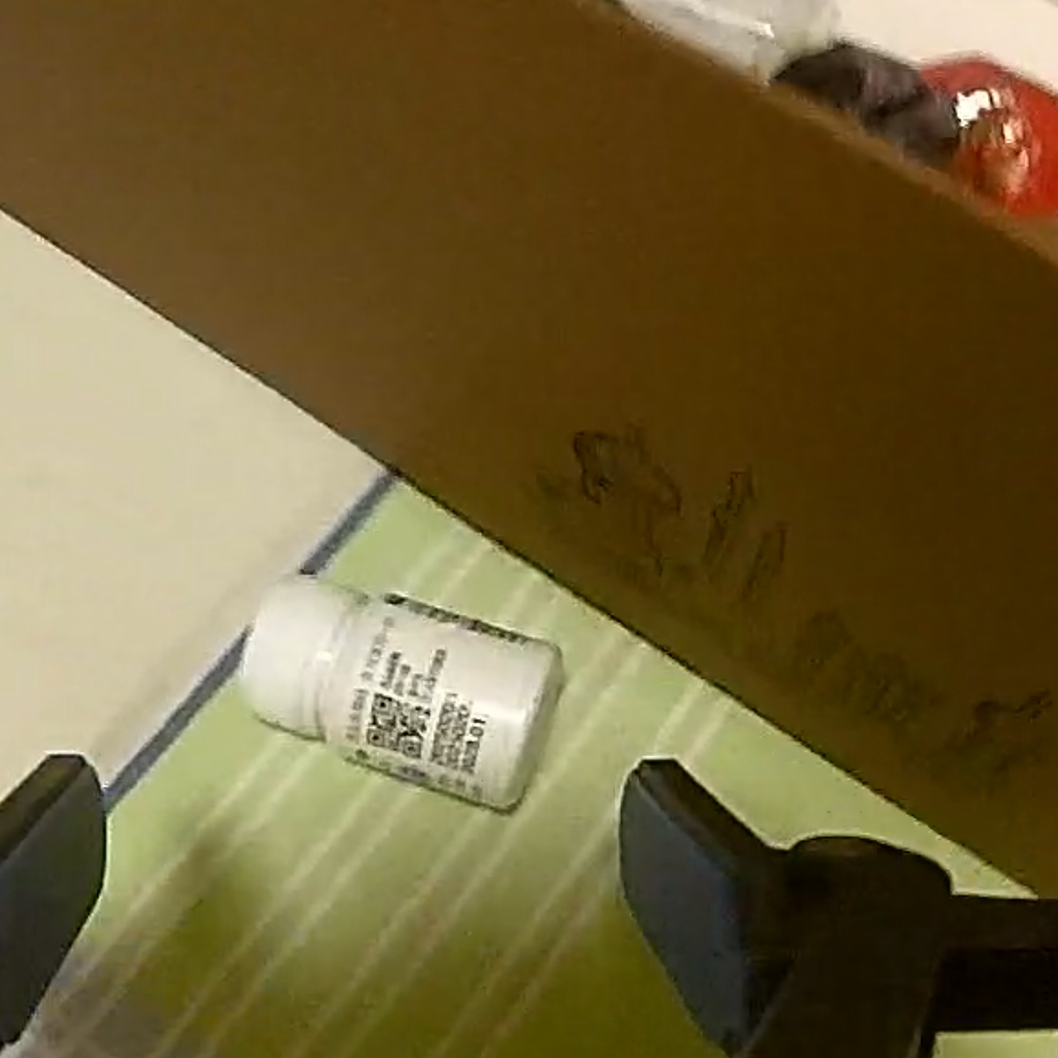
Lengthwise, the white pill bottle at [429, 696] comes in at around 5 cm.
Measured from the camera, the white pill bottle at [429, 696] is 20 cm away.
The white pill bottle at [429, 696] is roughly 3 cm across.
